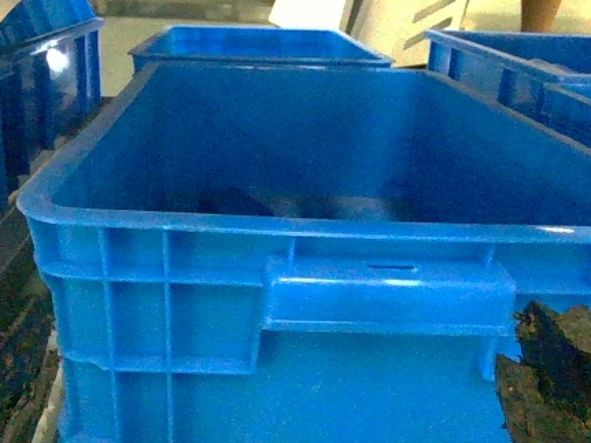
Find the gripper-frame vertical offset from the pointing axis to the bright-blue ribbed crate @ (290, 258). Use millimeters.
70 down
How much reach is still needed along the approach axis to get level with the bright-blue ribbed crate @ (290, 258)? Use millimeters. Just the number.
112
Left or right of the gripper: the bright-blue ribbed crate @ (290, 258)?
right
